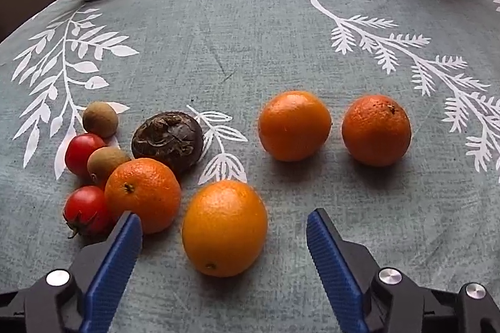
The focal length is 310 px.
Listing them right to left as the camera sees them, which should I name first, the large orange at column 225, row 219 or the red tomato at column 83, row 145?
The large orange.
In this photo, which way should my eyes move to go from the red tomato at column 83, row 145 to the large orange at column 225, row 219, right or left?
Right.
